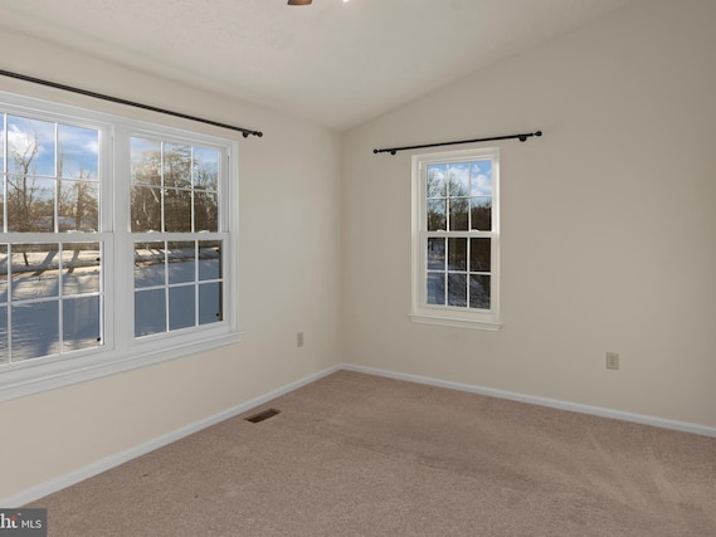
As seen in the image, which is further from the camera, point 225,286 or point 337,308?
point 337,308

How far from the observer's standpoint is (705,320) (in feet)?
10.8

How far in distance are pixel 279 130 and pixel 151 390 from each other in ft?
7.58

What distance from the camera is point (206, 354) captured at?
11.5 feet

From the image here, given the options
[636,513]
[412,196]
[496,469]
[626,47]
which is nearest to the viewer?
[636,513]

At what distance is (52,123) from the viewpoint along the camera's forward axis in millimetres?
2674

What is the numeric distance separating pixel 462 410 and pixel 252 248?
2123 mm

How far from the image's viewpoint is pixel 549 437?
3.27 metres

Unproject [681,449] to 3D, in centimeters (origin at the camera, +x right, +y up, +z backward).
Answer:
(209, -117, -307)

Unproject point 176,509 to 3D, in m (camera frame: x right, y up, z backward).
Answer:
(-0.91, -1.22, -2.41)

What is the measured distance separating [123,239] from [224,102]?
130cm

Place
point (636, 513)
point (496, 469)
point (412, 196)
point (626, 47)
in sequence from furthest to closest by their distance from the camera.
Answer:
point (412, 196)
point (626, 47)
point (496, 469)
point (636, 513)

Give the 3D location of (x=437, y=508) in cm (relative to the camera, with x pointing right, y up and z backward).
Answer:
(40, -122, -242)

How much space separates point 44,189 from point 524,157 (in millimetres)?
3364

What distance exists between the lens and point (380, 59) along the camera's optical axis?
3.60 metres

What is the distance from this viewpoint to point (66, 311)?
2.76m

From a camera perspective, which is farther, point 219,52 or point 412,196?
point 412,196

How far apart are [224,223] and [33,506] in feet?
6.83

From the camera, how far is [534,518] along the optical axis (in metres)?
2.32

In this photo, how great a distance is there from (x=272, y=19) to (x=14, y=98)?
1436 millimetres

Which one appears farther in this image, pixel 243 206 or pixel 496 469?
pixel 243 206

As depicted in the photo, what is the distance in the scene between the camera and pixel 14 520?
2.36 meters

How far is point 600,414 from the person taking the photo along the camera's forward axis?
365cm
